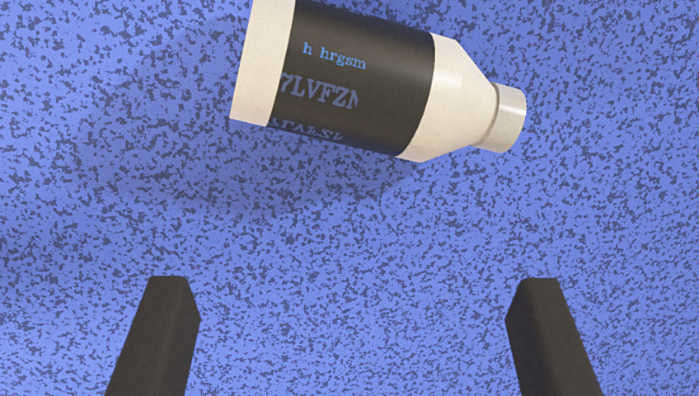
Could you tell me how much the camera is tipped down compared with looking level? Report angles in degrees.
63
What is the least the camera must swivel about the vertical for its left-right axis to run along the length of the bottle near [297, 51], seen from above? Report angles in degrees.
16
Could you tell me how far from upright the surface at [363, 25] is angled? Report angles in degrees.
29
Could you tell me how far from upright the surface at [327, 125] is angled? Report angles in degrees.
56
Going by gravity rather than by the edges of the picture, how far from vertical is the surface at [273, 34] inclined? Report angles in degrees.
60
